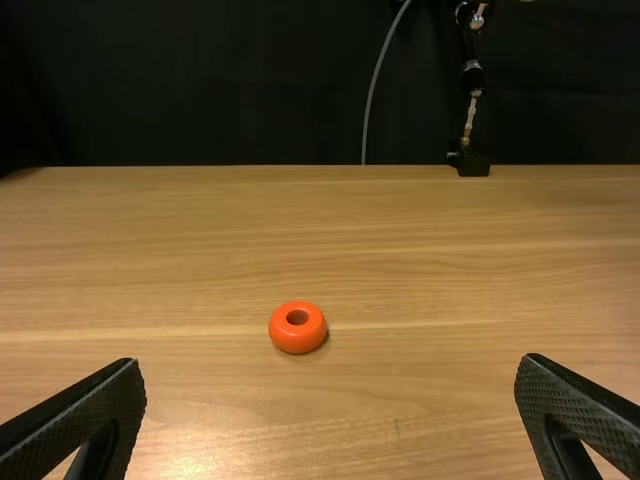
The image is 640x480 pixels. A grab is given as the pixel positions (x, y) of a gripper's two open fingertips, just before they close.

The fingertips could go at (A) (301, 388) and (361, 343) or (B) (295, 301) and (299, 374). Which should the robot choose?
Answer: B

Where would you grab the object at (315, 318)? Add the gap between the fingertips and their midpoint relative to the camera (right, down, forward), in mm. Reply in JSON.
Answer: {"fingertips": [[255, 335], [338, 332]], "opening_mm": 63, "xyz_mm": [-20, 73, 299]}

